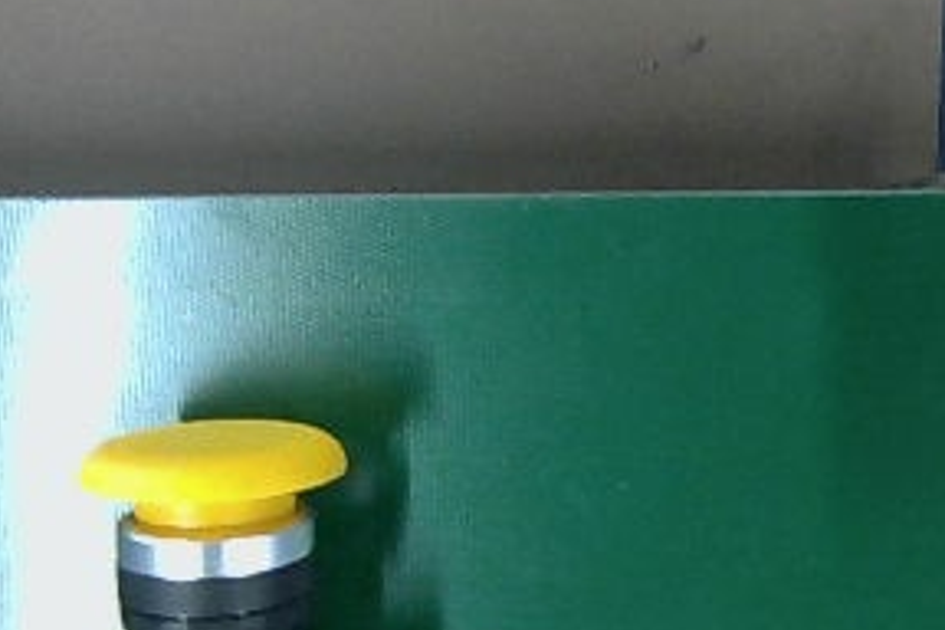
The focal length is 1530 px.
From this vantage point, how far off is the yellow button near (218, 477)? It's 23.0 cm away.
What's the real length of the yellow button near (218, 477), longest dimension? I'd put the yellow button near (218, 477) at 3.8 cm.
